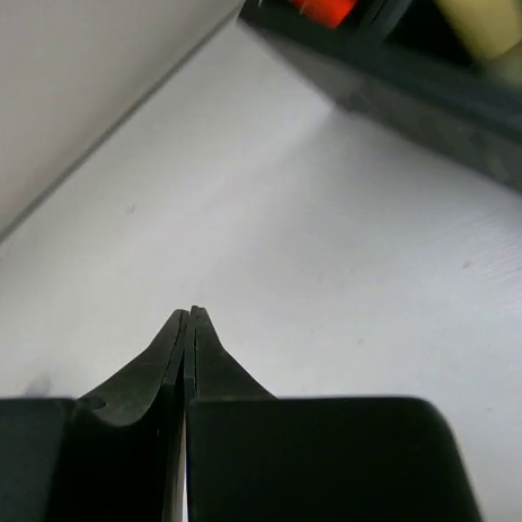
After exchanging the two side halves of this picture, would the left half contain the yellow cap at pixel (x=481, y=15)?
Yes
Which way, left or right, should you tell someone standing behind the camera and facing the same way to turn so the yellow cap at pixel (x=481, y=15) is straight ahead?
Right
